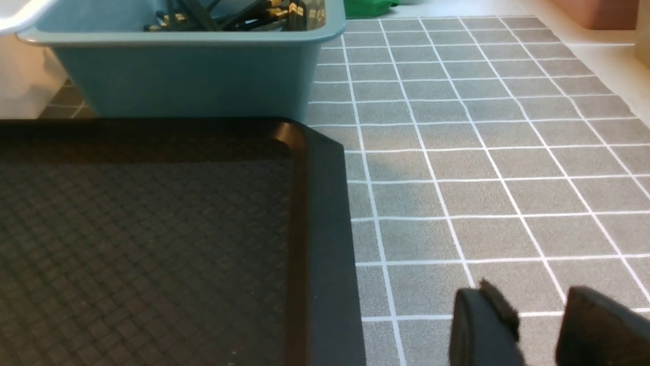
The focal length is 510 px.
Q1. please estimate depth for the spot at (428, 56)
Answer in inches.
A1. The camera is 22.4 inches from the spot at (428, 56).

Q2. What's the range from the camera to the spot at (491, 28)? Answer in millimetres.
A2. Looks like 632 millimetres.

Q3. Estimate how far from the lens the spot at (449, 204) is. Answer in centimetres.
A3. It's about 36.9 centimetres away.

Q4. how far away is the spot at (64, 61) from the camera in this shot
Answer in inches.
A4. Estimated at 15.1 inches.

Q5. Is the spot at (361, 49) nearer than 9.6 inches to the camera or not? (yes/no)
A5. No

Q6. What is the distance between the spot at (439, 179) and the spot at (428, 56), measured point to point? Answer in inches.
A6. Around 8.9 inches.

